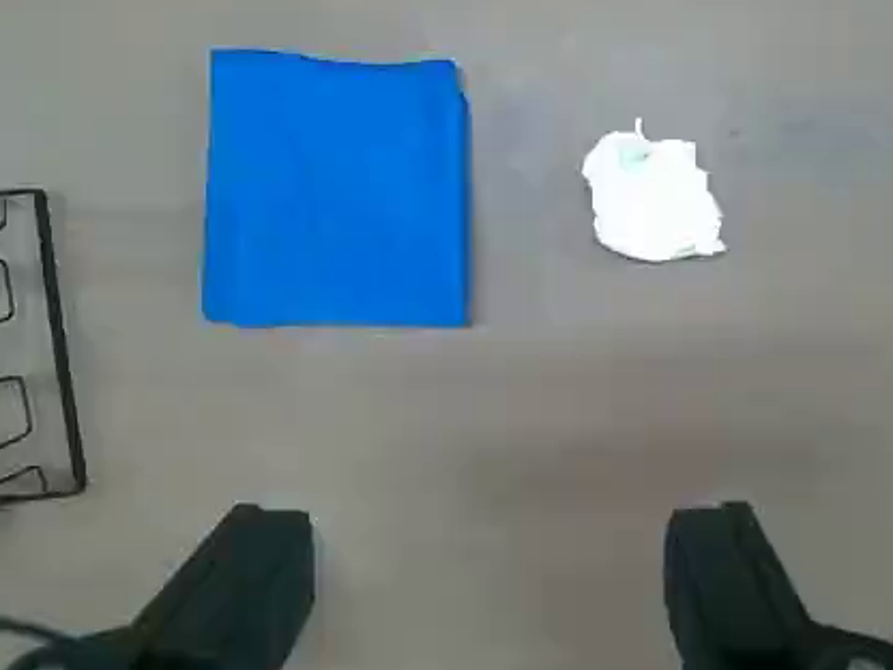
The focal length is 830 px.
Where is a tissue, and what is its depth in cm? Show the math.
Location: (653, 196)
Edges: (637, 118), (665, 260)
Apparent size = √((665 - 637)² + (260 - 118)²) = 145 px
True size ≈ 10.1 cm
Depth = focal length · true size / apparent size = 830 · 10.1 / 145 = 57.8 cm
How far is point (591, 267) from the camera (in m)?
0.594
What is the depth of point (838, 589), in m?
0.608
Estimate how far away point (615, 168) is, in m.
0.582
